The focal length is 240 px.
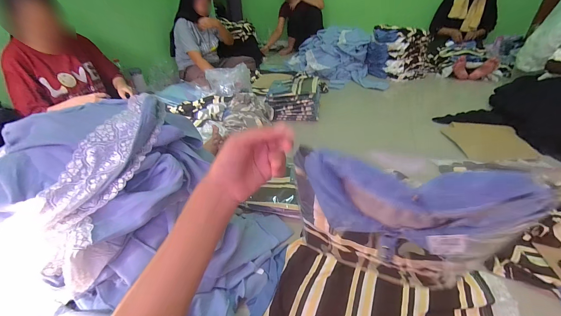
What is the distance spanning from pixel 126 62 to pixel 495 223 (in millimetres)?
1829

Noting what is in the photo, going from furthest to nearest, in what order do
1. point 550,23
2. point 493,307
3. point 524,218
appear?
point 550,23, point 493,307, point 524,218

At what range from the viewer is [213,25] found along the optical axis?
171.3 centimetres

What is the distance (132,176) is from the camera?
0.483 meters

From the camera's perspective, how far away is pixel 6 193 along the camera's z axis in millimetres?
400

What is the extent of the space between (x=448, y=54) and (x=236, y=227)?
2.230 m

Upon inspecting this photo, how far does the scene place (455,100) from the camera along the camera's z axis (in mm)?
1869

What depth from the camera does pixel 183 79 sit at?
6.063 feet

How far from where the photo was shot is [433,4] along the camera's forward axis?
2110mm

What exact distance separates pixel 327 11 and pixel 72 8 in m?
2.054

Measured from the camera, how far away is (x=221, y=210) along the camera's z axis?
25.6 centimetres

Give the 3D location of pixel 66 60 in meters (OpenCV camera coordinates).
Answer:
(-0.943, -0.429, 1.072)

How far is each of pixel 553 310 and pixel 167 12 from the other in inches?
89.00

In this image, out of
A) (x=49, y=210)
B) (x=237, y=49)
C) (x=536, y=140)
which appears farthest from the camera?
(x=237, y=49)

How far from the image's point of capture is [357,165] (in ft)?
0.791

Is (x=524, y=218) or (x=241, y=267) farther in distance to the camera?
(x=241, y=267)

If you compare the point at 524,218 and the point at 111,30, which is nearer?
the point at 524,218

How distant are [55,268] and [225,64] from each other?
1.711 meters

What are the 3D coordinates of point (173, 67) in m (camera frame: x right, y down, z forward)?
(-0.774, -0.659, 1.767)

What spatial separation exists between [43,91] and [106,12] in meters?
0.593

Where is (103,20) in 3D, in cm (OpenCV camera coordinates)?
(-95.6, -74.4, 131.6)

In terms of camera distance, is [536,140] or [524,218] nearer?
[524,218]

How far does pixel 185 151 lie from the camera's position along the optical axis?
0.581 meters
